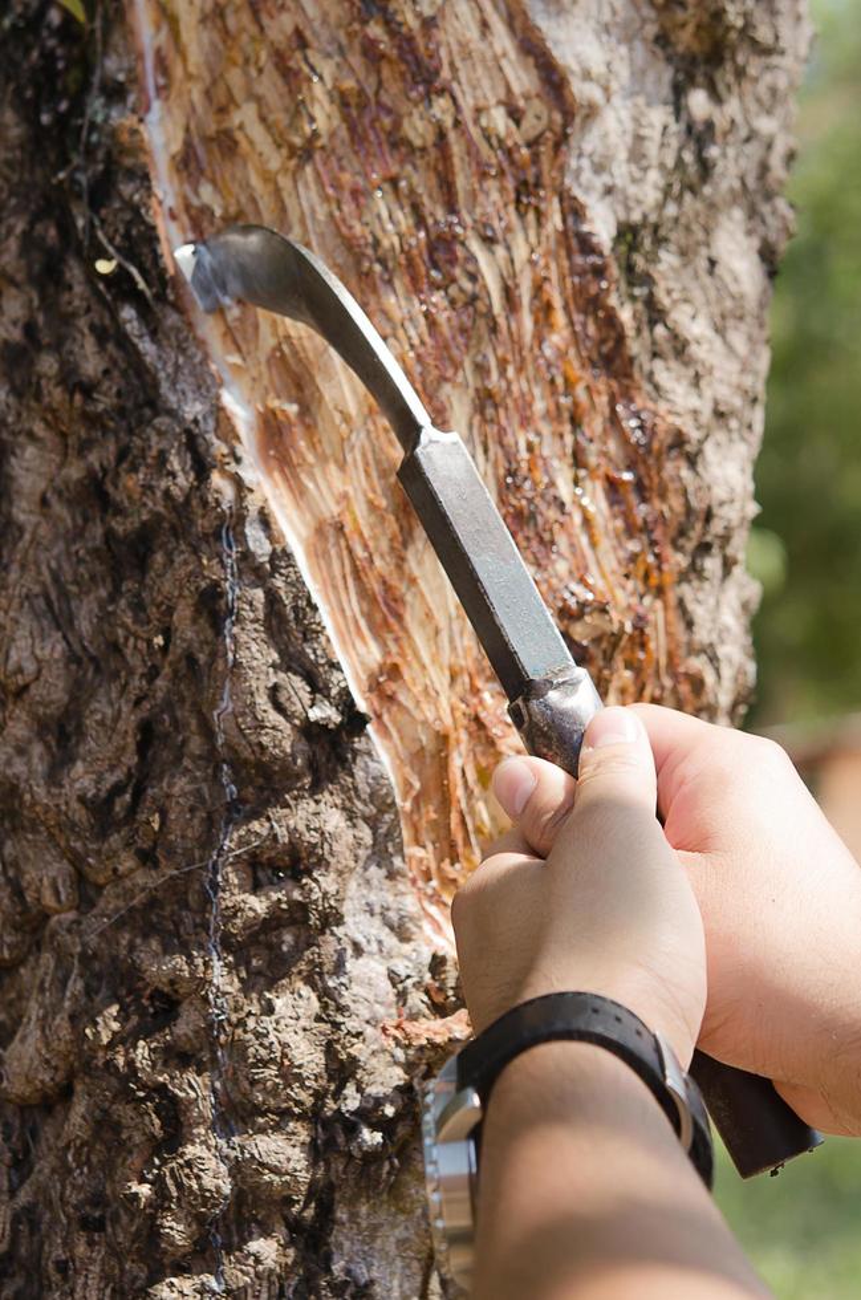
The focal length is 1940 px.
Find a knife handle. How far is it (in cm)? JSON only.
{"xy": [719, 1083], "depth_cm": 52.1}
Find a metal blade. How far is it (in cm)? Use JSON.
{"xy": [422, 445], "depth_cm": 54.6}
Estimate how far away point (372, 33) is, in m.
0.62
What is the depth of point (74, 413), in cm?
60.6
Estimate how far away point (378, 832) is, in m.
0.58
